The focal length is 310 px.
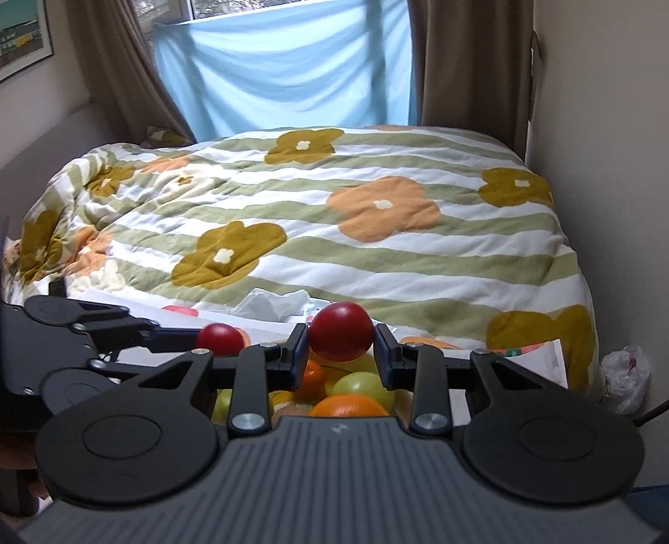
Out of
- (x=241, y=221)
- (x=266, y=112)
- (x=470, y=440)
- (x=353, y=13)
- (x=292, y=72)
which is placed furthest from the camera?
(x=266, y=112)

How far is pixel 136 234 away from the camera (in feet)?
2.802

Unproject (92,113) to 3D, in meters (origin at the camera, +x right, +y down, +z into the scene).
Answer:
(-1.322, -0.769, 1.145)

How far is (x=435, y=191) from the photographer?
0.800 meters

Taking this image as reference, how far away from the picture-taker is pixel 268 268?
64.3 centimetres

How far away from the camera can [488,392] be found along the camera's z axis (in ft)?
0.217

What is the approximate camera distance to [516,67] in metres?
0.909

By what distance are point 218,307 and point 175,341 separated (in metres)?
0.408

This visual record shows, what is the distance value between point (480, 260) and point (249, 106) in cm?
132.8

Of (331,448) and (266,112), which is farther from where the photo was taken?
(266,112)

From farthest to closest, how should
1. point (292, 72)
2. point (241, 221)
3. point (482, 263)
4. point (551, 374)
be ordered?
1. point (292, 72)
2. point (241, 221)
3. point (482, 263)
4. point (551, 374)

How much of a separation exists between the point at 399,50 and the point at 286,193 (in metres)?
0.892

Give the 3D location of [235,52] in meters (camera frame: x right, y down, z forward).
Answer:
(-0.494, -0.983, 1.207)

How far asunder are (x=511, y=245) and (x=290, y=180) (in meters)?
0.641

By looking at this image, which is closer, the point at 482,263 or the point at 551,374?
the point at 551,374

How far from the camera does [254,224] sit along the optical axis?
0.772 meters

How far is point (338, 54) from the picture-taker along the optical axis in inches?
46.93

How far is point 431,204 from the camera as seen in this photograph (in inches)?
30.09

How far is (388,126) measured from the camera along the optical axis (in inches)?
44.36

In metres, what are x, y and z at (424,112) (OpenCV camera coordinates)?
(0.365, -0.612, 1.188)

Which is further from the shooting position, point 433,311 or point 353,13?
point 353,13

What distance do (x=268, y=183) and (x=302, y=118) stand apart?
664 millimetres

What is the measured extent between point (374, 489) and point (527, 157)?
139.9cm
